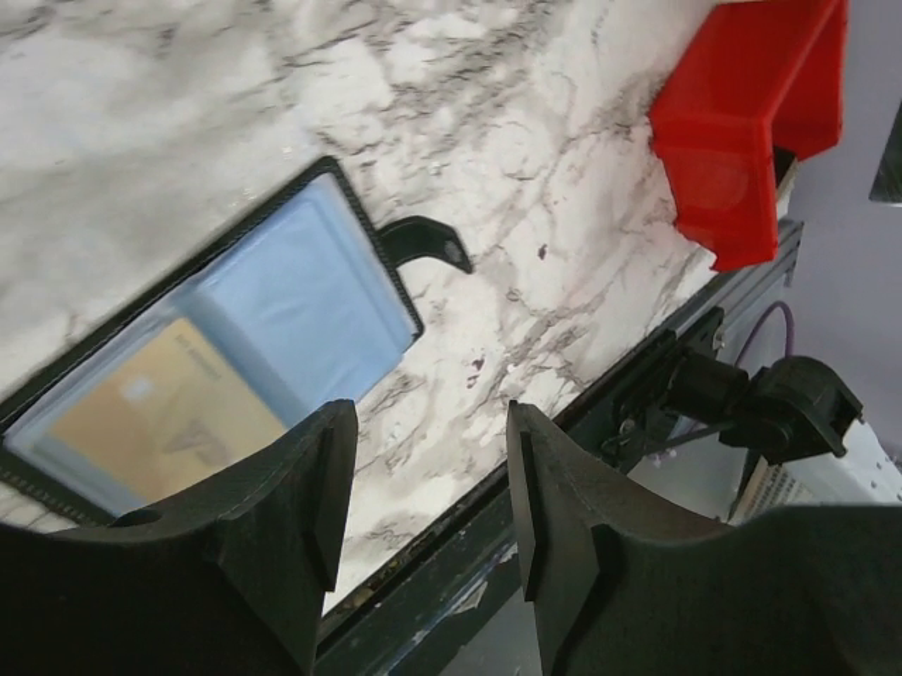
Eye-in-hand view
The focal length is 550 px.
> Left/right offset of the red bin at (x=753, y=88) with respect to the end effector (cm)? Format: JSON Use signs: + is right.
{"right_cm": 18.4}
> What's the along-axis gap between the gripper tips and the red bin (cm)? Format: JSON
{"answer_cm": 24.5}
